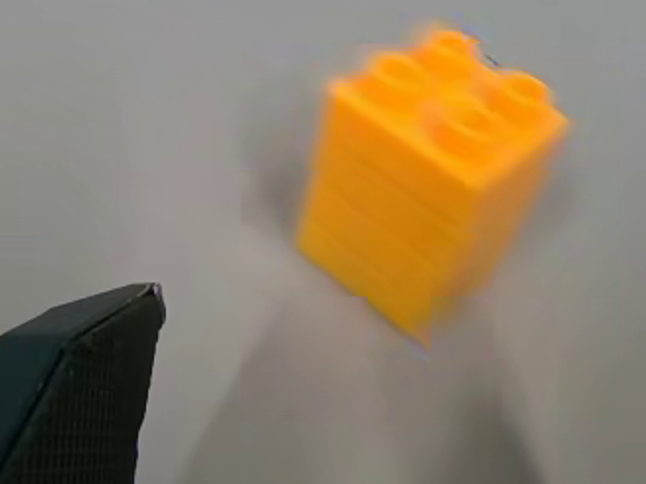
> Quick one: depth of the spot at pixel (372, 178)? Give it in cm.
~14.6 centimetres.
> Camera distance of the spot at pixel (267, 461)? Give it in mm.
~138 millimetres.
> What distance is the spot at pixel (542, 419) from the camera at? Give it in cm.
~15.4 centimetres.
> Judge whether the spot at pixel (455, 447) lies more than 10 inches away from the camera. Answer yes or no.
No.
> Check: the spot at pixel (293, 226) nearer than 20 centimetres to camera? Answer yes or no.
Yes.
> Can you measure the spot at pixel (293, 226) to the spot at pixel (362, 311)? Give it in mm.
~25 millimetres.
